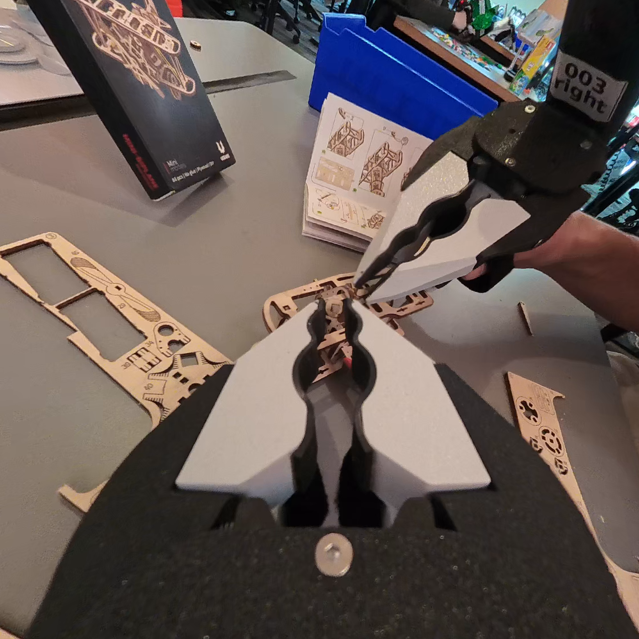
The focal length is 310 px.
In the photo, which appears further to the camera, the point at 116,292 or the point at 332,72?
the point at 332,72

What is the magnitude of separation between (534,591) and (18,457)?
0.179 meters

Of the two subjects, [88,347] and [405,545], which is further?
[88,347]

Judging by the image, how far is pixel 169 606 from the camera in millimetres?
43

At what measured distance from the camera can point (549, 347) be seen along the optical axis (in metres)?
0.324

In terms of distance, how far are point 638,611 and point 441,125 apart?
0.529 metres

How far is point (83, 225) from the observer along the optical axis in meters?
0.219

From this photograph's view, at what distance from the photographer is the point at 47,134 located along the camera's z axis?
0.853 ft

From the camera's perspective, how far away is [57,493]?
130 mm

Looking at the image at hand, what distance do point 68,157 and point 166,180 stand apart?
87 mm

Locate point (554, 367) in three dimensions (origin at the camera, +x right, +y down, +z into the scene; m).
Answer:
(0.243, 0.050, 0.305)

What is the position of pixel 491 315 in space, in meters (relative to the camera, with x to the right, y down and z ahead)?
(0.185, -0.003, 0.324)

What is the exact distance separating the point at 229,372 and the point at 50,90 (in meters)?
0.345

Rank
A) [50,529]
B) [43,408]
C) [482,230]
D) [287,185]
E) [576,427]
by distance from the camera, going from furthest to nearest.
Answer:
[287,185]
[576,427]
[482,230]
[43,408]
[50,529]

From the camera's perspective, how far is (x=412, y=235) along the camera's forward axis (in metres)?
0.189

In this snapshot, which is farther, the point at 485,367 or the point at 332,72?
the point at 332,72

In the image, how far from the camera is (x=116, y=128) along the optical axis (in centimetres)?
21.6

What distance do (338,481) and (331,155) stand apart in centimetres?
31.9

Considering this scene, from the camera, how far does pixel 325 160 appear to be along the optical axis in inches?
13.64

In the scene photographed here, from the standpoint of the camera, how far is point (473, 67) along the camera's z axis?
4.460ft

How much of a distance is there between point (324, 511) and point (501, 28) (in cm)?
314.5

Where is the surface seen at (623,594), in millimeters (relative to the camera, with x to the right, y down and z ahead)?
(191, 172, 174)

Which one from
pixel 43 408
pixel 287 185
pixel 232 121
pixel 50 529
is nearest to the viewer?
pixel 50 529
